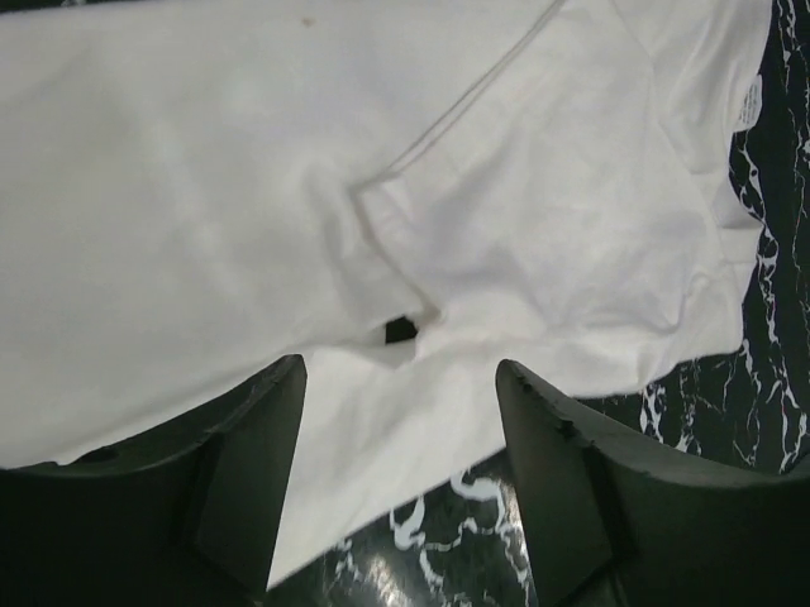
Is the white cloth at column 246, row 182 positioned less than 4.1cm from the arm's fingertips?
no
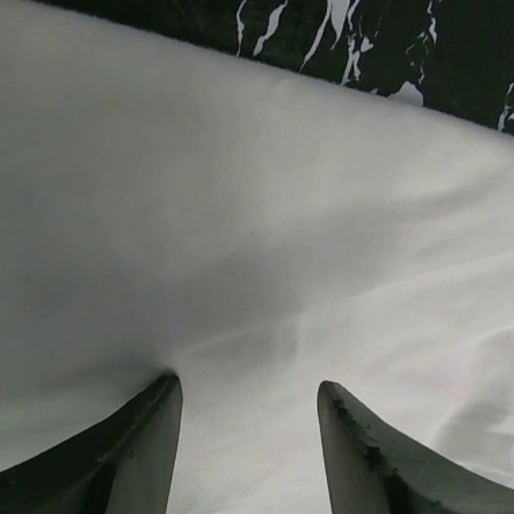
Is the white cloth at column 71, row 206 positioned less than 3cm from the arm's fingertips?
no
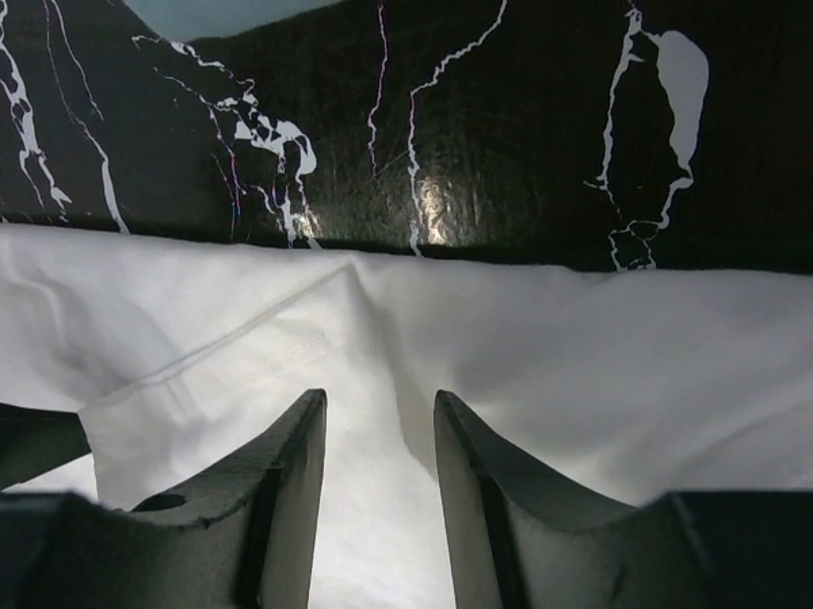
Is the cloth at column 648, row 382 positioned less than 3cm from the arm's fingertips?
no
